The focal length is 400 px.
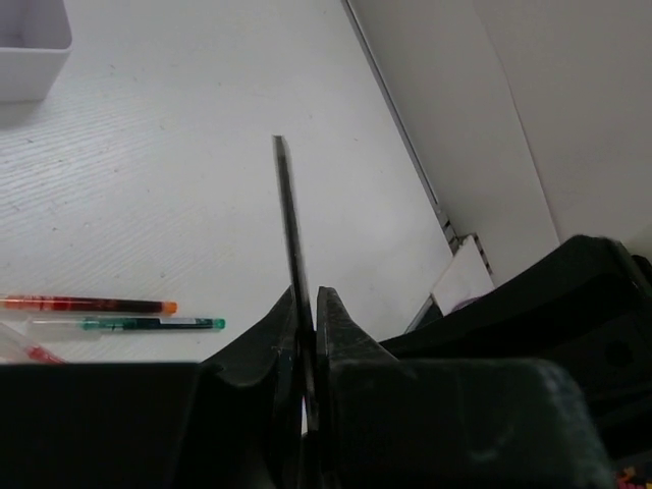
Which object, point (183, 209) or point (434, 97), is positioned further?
point (434, 97)

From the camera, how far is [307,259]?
0.445 metres

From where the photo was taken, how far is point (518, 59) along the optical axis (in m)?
0.572

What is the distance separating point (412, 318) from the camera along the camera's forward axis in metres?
0.569

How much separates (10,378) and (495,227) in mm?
756

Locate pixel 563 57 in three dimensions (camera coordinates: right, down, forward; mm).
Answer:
(323, -265, 542)

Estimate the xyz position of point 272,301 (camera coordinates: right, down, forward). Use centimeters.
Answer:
(-5.7, 5.1, 40.2)

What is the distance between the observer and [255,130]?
1.388 ft

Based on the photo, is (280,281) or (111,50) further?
(280,281)

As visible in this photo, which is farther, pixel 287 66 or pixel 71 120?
pixel 287 66

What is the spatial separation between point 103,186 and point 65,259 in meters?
0.063

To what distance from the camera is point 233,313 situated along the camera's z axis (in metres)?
0.368

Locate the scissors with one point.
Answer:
[289,219]

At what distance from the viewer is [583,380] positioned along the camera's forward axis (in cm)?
12.8

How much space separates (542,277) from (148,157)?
0.311m

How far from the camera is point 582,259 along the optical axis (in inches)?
5.64

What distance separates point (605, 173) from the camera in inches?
23.12

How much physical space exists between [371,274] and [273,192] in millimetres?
175
